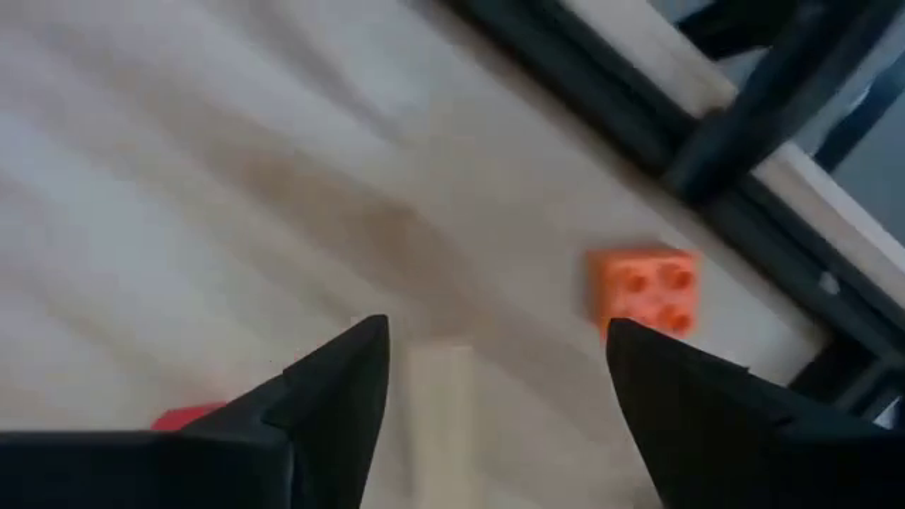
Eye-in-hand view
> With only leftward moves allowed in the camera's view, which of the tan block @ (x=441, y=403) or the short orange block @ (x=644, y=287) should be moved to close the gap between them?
the short orange block
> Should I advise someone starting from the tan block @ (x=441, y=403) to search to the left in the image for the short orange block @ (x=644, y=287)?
no
